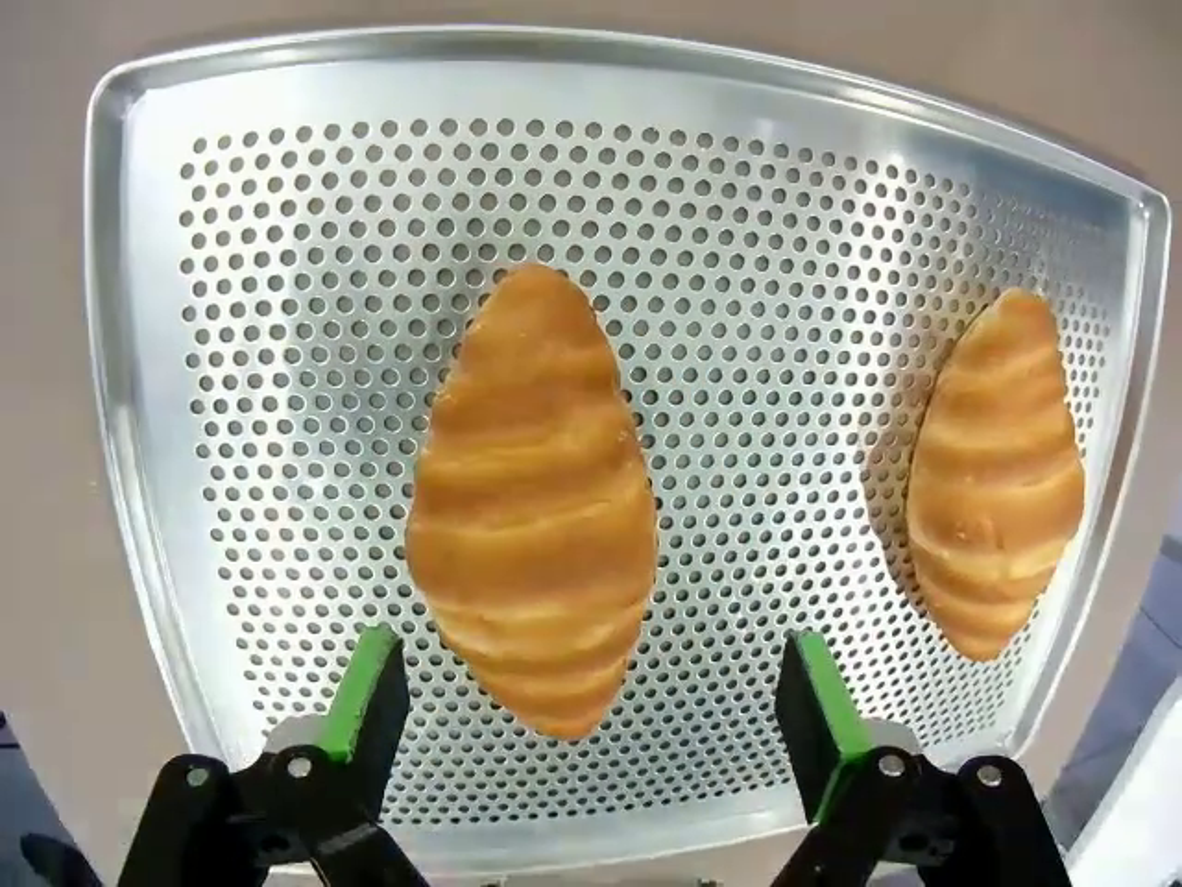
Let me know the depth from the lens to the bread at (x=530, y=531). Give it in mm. 160 mm.
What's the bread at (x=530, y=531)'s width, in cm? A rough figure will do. 6 cm.
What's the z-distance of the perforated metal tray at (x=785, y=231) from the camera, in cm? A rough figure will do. 19 cm.
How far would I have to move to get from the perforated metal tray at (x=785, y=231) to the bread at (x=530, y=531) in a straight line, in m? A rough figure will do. 0.12 m.
